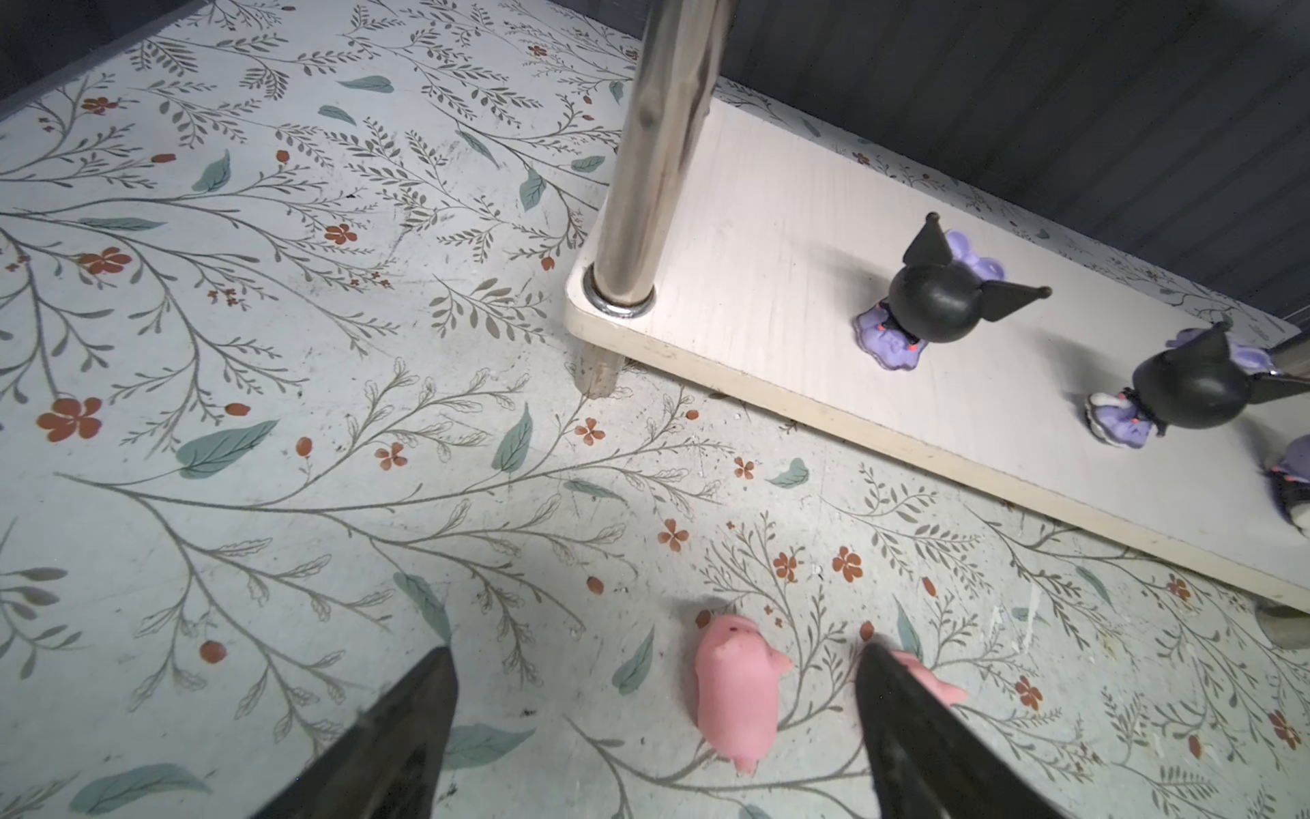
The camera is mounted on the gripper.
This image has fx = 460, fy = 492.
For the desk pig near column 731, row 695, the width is 3.2 cm.
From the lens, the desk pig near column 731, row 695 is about 16.7 cm away.
